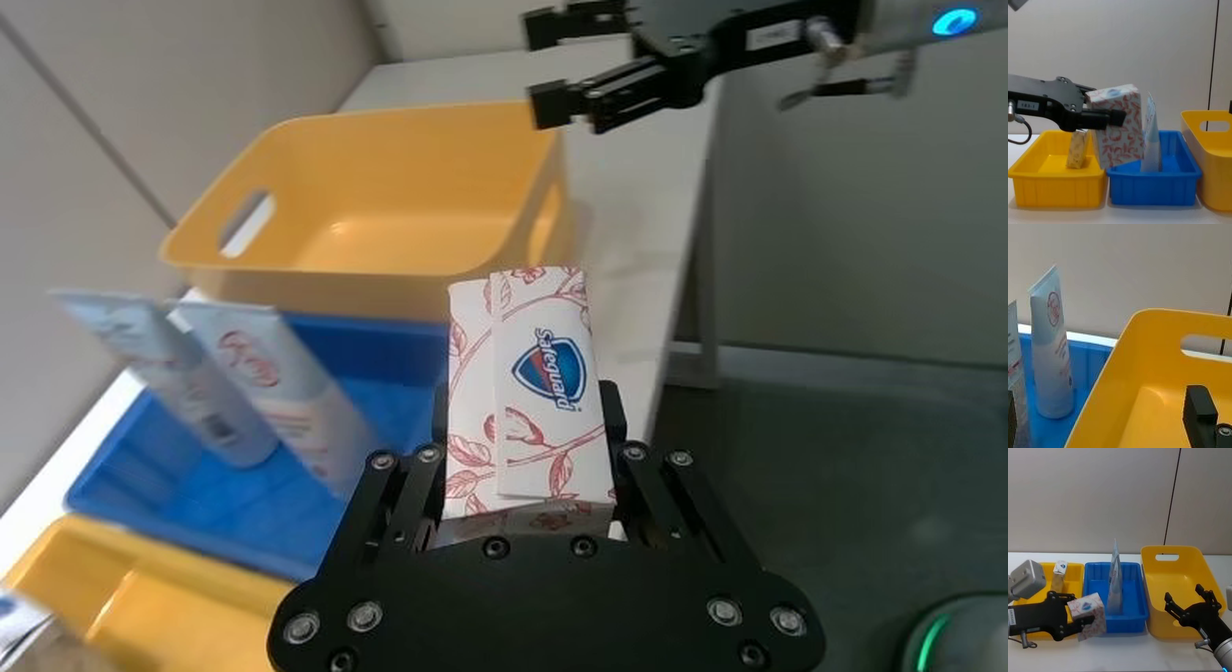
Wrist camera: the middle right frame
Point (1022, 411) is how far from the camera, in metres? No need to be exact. 0.36 m
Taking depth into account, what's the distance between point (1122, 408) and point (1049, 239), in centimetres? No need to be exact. 31 cm
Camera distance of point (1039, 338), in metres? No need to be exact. 0.40 m
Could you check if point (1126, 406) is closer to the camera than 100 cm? Yep
